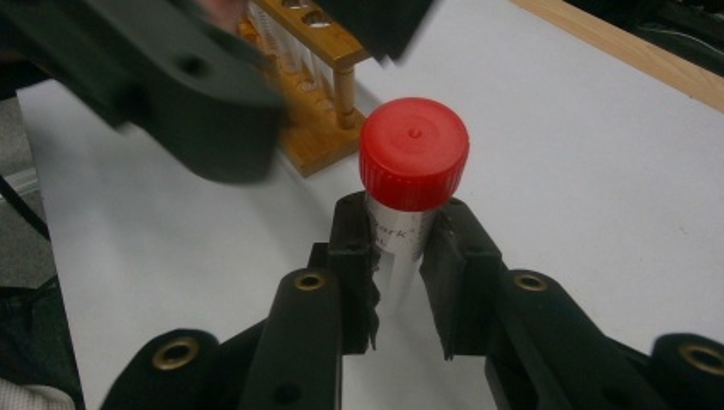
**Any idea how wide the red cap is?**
0.018 metres.

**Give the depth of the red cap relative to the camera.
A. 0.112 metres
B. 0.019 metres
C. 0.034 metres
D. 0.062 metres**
D.

